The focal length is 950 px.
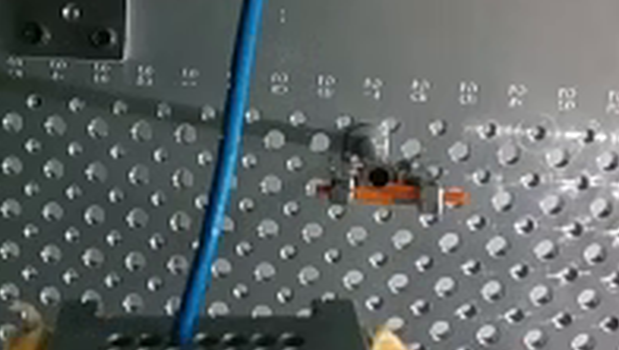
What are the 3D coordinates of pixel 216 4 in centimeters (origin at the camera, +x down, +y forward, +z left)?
(-7.4, 41.7, 4.1)

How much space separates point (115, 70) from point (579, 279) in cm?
22.3

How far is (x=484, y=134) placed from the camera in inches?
16.64

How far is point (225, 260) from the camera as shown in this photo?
16.91 inches

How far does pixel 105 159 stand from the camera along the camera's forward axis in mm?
425

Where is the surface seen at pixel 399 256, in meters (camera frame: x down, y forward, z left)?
(0.037, 0.429, -0.040)

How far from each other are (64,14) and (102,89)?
37mm

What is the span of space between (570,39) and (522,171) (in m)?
0.06

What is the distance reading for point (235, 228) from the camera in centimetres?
42.8

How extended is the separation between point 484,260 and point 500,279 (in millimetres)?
11

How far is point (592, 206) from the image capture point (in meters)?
0.43

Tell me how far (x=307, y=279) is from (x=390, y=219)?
4.5 centimetres

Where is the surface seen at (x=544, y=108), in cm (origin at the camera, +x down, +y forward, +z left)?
(-2.7, 42.1, -9.8)

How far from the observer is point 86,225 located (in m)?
0.43

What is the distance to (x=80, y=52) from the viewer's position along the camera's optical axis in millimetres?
414

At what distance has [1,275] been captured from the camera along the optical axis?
0.43m

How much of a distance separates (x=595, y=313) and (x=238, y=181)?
0.17 meters

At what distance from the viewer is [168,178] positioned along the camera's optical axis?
425 millimetres
